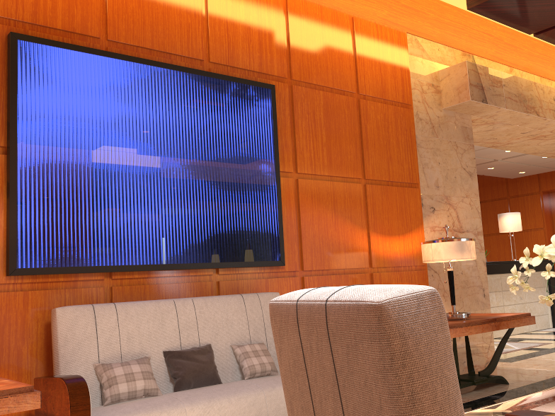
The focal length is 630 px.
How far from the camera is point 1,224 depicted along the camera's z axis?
371 centimetres

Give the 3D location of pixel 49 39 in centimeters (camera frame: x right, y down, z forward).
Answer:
(-142, -105, 396)

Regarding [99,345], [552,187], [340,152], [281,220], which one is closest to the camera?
[99,345]

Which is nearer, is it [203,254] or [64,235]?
[64,235]

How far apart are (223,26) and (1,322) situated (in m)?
2.66

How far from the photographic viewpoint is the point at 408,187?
598 cm

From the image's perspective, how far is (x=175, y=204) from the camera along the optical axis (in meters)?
4.35

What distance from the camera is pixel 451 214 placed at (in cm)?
643

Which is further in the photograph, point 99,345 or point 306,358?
point 99,345

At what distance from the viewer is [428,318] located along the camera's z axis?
0.94 m

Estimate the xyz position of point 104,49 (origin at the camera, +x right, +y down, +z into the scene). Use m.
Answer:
(-1.16, -1.06, 4.26)

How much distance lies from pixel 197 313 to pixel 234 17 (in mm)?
2357

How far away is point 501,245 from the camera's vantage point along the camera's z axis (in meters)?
14.3

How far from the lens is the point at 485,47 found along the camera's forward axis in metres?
7.23

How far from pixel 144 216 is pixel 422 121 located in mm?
3316

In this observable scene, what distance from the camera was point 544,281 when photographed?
10.4 m

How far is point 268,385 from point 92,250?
137 cm

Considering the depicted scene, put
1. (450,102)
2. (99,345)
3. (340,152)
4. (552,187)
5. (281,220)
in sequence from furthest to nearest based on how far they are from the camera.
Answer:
1. (552,187)
2. (450,102)
3. (340,152)
4. (281,220)
5. (99,345)

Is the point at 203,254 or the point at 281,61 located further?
the point at 281,61

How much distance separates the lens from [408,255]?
19.2 feet

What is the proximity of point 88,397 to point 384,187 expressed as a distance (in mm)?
3445

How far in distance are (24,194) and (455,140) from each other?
4.51 meters

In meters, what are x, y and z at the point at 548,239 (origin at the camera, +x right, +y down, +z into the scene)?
(5.93, 0.69, 13.42)
